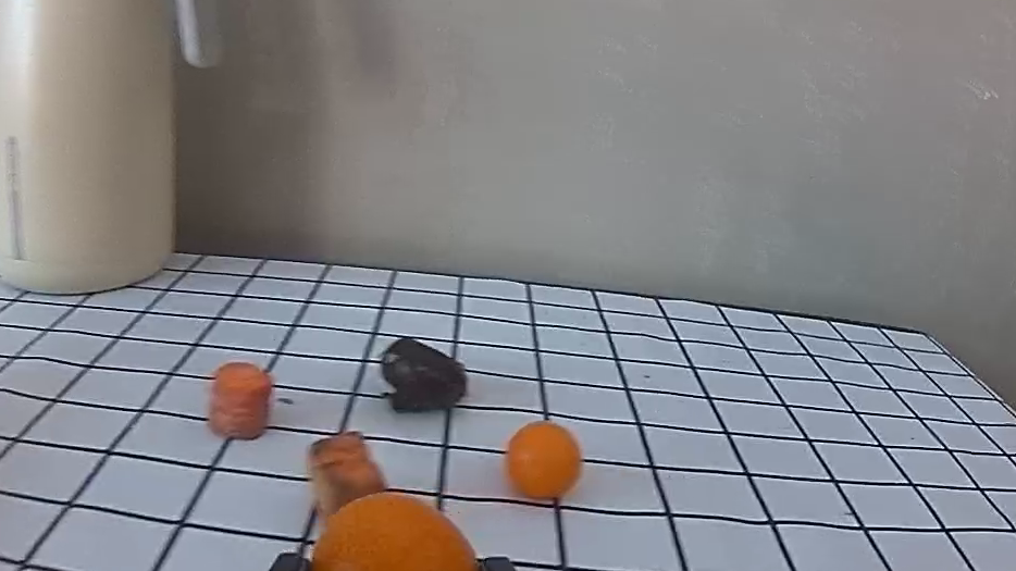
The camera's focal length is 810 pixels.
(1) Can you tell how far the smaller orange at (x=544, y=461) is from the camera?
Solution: Maybe 32 centimeters.
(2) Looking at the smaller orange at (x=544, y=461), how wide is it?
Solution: I'd say 3 centimeters.
